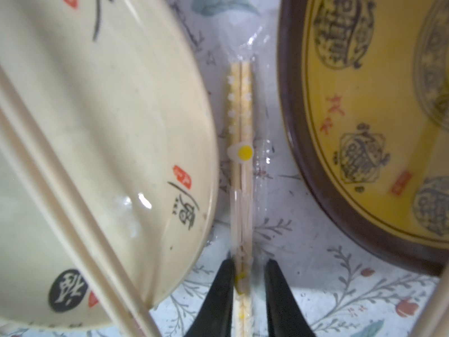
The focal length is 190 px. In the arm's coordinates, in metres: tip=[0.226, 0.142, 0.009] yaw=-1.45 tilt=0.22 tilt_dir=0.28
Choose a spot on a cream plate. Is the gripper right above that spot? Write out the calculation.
Cream plate: at (97, 61)
Going straight down, the gripper lands at: (250, 272)
Gap right in the picture ≈ -0.057 m
Gap up in the picture ≈ 0.089 m
Picture right, in the arm's axes = (cos(yaw), sin(yaw)) = (cos(-1.45), sin(-1.45)) = (0.121, -0.993)
Picture up, in the arm's axes = (-sin(yaw), cos(yaw)) = (0.993, 0.121)
Move = gap right * picture right + gap up * picture up = -0.057 * (0.121, -0.993) + 0.089 * (0.993, 0.121) = (0.081, 0.067) m
Goal = tip + move = (0.226, 0.142) + (0.081, 0.067) = (0.307, 0.209) m
Distance to move = sqrt(0.081^2 + 0.067^2) = 0.105 m
Lined up (within 0.02 m)? 0.105 >= 0.02, so no
